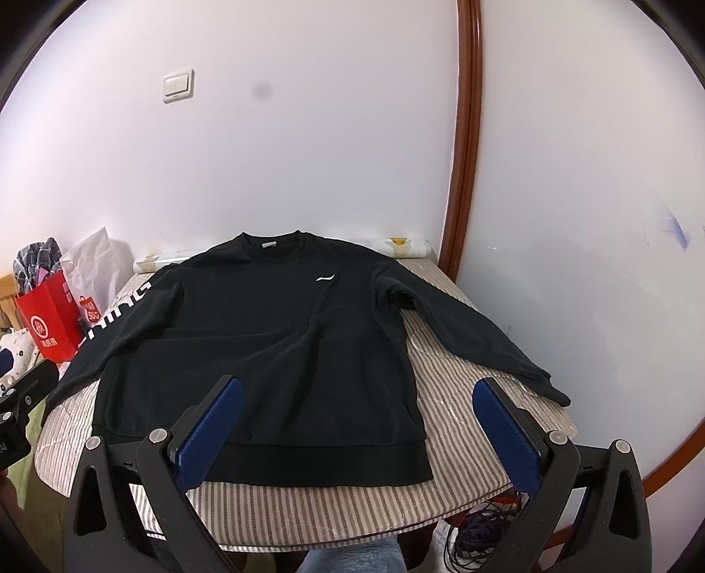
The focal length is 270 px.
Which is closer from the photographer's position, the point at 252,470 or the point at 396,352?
the point at 252,470

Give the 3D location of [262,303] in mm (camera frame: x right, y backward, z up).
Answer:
(-190, -525, -10)

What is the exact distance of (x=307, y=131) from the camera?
0.62 meters

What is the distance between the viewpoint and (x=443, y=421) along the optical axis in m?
0.33

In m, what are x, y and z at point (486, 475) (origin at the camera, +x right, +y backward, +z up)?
(0.159, -0.255, -0.219)

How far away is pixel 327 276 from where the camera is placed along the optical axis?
633 mm

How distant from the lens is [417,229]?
84.5 cm

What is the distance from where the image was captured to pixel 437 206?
0.82m

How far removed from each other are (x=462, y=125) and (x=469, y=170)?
0.14m

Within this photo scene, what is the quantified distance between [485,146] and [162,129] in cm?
89.2

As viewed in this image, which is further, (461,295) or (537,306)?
(461,295)

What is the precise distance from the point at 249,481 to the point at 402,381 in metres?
0.24

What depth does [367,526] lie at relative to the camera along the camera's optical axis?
8.20 inches

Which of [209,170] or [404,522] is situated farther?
[209,170]

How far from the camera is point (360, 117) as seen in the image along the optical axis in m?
0.62

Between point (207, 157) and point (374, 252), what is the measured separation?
0.54 metres

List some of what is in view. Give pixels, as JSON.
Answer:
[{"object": "light switch", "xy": [179, 85]}]

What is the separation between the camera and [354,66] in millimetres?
525
